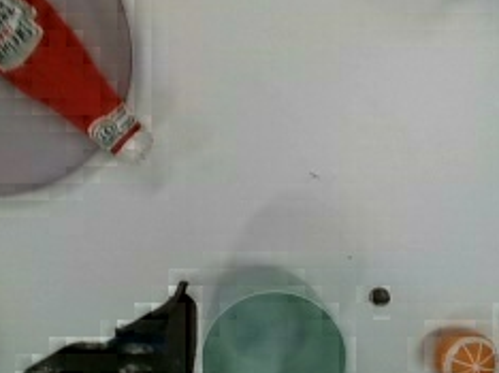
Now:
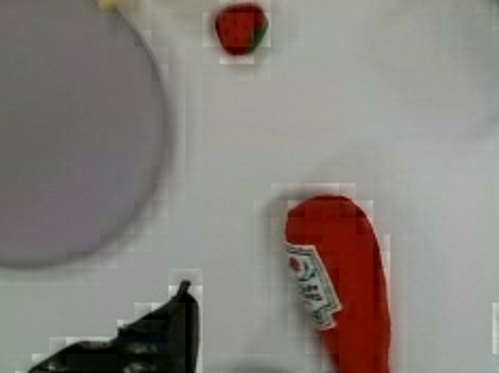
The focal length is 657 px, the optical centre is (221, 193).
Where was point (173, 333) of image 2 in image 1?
on the gripper
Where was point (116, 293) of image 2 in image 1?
out of view
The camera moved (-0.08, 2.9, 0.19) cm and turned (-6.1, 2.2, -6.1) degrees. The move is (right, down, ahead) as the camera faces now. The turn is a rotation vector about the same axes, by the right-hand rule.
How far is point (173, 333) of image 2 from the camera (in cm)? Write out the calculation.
In image 1: it moves with the camera, so can't triangulate
Depth ≈ 12.9 cm
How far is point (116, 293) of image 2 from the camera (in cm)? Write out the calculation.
In image 1: out of view, so can't triangulate
Depth ≈ 55.1 cm
